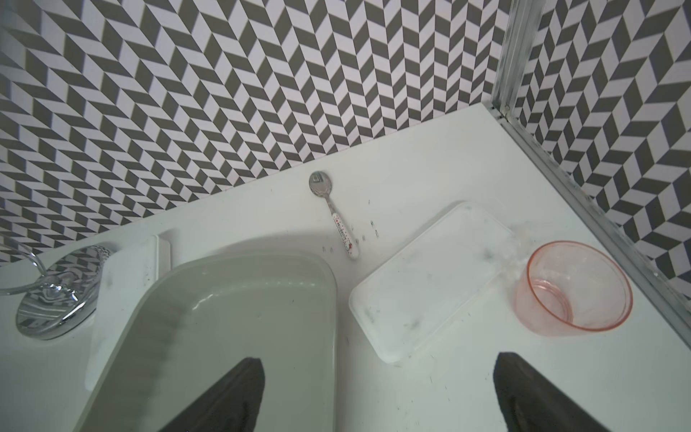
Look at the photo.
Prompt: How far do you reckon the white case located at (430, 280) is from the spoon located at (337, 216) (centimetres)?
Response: ~16.9 centimetres

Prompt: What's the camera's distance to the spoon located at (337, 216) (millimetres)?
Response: ~383 millimetres

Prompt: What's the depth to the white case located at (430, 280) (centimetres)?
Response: ~28.8 centimetres

